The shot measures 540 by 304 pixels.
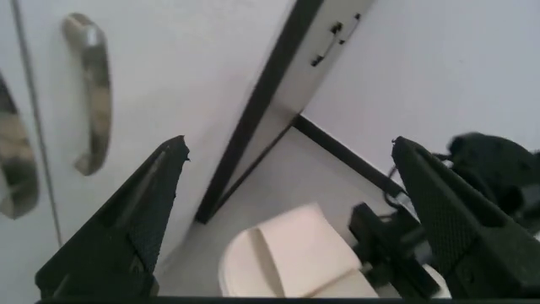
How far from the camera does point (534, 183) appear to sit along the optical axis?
208 mm

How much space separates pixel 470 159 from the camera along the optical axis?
224 millimetres

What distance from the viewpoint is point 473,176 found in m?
0.22

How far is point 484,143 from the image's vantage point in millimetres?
232

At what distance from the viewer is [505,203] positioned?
21.7 centimetres

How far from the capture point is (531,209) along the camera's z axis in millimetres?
209

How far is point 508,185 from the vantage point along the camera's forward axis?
0.686 ft

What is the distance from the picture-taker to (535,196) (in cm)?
20.5

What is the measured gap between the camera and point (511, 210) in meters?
0.21
